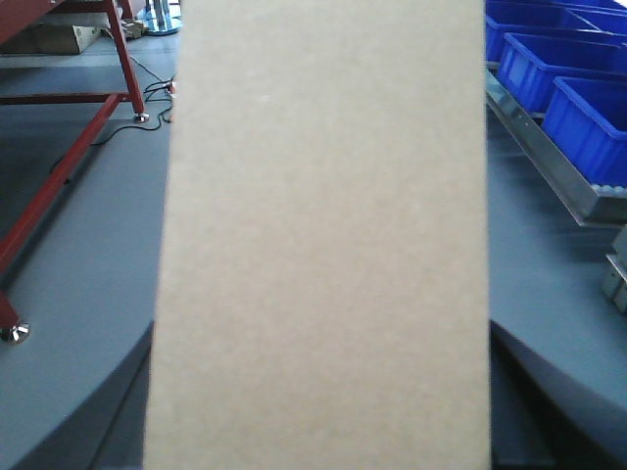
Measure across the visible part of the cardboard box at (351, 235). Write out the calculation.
True size ~ 5.0 cm
Edge pixels: (164, 235), (487, 235)
Size in pixels = 487 - 164 = 323 px
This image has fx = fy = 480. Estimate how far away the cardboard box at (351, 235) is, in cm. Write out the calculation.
Distance = focal length * true size / size in pixels = 480 * 5.0 / 323 = 7.4 cm
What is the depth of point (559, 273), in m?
1.246
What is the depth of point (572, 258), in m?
1.302
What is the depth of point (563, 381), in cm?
8.1
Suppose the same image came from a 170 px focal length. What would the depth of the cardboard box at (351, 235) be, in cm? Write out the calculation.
Distance = focal length * true size / size in pixels = 170 * 5.0 / 323 = 2.6 cm
